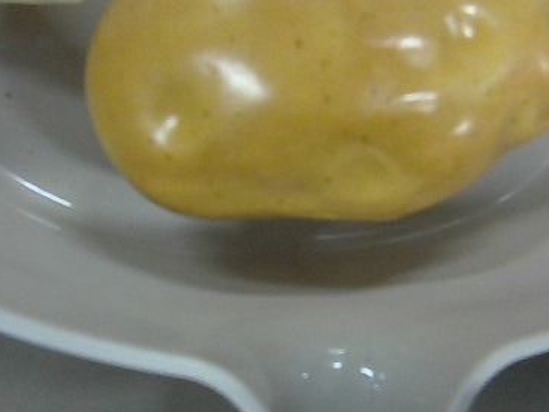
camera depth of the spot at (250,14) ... 11 cm
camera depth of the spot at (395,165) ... 12 cm
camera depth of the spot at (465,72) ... 12 cm
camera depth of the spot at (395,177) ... 12 cm
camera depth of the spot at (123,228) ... 17 cm
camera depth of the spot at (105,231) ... 17 cm
